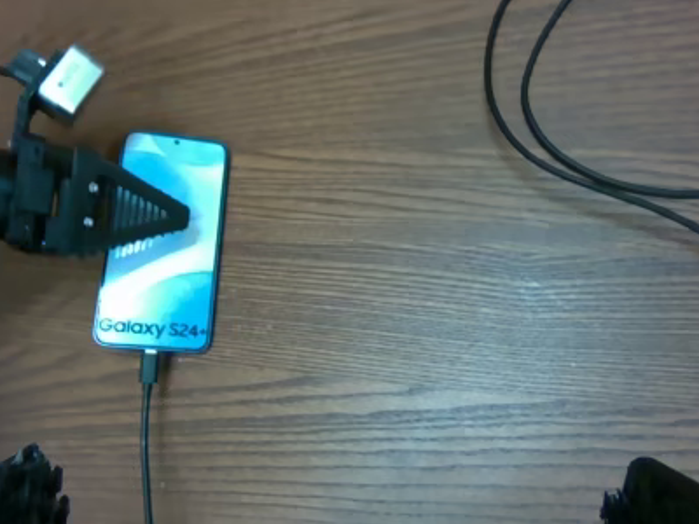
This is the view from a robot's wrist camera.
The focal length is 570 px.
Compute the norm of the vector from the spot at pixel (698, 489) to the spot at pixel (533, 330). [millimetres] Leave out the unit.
278
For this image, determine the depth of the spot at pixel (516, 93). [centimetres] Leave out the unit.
39.5
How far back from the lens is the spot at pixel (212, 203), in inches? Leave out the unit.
16.3
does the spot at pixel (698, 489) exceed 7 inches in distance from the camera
No
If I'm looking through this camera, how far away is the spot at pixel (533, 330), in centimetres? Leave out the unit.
34.8
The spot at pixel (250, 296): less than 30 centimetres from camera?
No
